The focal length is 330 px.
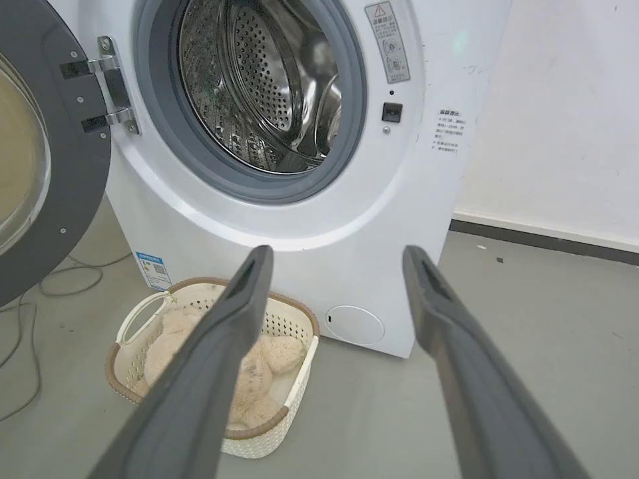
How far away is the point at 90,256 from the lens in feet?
3.021

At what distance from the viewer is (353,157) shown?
1.447 feet

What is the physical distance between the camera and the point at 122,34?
0.442m

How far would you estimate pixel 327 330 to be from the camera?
0.644 metres

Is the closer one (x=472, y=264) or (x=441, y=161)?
(x=441, y=161)

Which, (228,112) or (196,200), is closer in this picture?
(196,200)

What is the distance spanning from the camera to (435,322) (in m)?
0.079

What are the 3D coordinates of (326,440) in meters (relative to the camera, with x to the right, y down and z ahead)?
(0.012, 0.336, 0.537)

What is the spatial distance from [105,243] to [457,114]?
39.92 inches

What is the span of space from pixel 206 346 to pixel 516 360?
0.749m

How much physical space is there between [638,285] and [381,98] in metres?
0.942

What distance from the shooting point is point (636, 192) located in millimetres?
764

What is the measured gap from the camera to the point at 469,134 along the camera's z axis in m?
0.354

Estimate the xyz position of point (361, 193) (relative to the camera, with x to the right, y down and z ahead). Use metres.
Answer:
(0.061, -0.066, 0.463)

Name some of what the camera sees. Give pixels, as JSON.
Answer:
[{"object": "thin cable", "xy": [2, 362]}]

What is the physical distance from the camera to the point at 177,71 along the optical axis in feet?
1.669

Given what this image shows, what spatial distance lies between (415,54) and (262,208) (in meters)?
0.317
